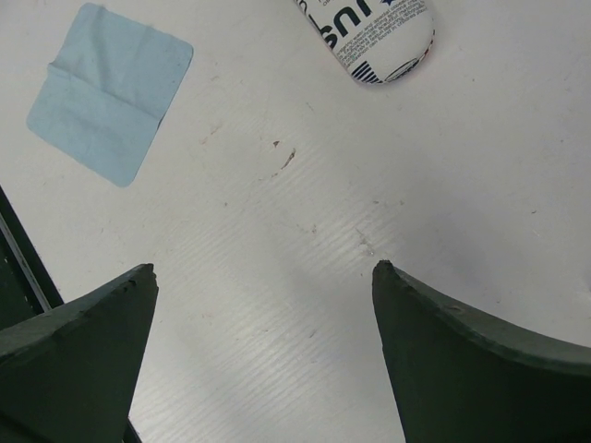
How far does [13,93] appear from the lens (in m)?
0.375

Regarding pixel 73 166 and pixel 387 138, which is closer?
pixel 387 138

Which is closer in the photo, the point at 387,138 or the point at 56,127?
the point at 387,138

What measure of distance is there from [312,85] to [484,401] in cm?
26.1

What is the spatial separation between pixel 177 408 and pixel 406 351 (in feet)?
0.822

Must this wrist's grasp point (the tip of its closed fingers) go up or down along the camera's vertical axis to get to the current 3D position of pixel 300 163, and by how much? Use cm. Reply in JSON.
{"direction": "up", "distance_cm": 6.2}

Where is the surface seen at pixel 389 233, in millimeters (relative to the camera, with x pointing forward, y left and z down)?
(276, -63, 8)

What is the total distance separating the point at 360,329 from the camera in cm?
27.5

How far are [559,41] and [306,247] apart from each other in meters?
0.207

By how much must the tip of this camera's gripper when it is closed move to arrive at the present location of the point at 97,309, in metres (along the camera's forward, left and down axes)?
(-0.055, 0.036, 0.002)

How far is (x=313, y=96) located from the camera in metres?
0.297

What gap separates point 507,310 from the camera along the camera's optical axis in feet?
0.833

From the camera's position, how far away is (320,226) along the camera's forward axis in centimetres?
28.8

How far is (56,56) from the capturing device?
365 mm

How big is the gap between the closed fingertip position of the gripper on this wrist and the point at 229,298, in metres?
0.161

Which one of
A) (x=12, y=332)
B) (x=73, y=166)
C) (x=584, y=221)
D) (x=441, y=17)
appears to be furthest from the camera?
(x=73, y=166)

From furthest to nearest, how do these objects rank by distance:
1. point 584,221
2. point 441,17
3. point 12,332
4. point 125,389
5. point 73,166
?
1. point 73,166
2. point 441,17
3. point 584,221
4. point 125,389
5. point 12,332

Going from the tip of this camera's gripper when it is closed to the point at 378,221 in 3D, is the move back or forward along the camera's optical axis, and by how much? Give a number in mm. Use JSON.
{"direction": "forward", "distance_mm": 129}

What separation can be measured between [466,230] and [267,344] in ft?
0.517

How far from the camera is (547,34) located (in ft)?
0.860

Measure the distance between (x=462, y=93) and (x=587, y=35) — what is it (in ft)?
0.249

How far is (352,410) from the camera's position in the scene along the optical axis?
271mm

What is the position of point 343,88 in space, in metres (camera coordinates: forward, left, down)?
(0.292, -0.035, -0.097)

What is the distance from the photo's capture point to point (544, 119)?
10.19 inches

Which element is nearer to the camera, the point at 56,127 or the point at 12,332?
the point at 12,332

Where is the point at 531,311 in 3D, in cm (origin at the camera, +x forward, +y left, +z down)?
(25.1, -14.3, 5.5)

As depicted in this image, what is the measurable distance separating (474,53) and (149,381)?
339mm
